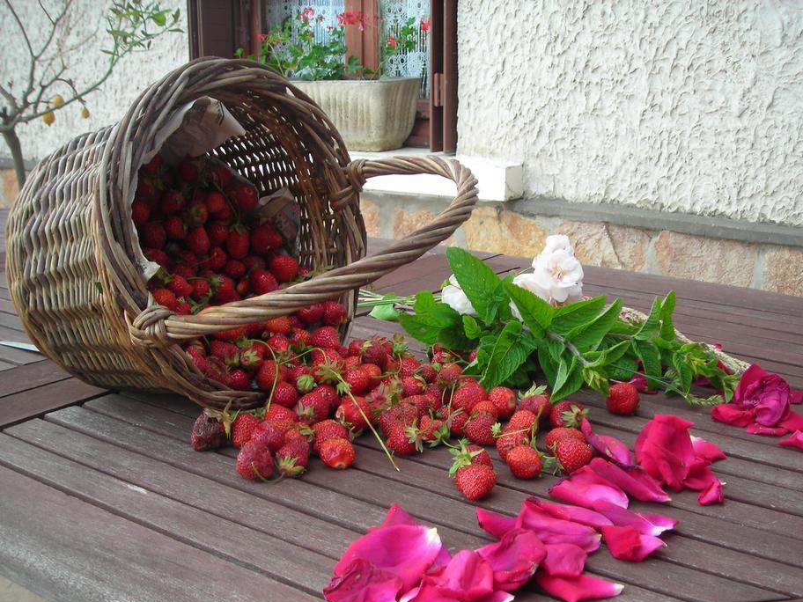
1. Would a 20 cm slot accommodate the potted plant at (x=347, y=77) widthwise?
no
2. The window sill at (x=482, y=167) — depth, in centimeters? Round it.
about 352 cm
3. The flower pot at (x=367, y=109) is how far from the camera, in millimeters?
about 3833 mm
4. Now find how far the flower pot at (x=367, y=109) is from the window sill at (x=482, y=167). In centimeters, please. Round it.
about 50 cm
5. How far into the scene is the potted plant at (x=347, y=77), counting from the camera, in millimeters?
about 4102 mm
